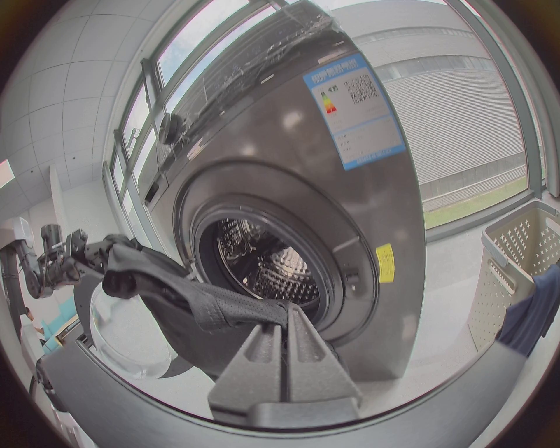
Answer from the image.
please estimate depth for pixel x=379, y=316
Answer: I'd say 19 cm.
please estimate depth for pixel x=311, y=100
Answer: I'd say 13 cm.
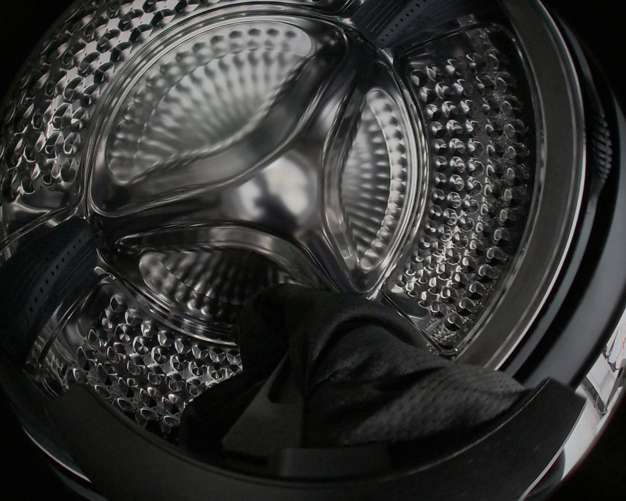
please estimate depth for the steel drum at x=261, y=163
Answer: I'd say 15 cm.
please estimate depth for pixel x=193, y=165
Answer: I'd say 13 cm.
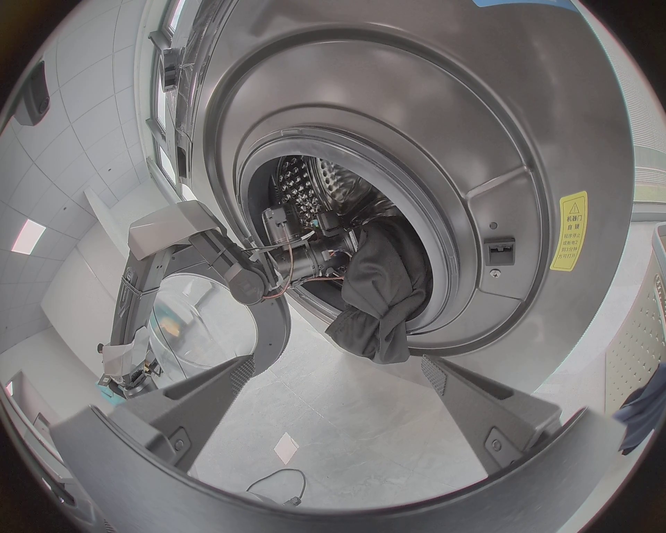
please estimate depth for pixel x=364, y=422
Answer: I'd say 42 cm.
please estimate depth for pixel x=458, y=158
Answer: I'd say 8 cm.
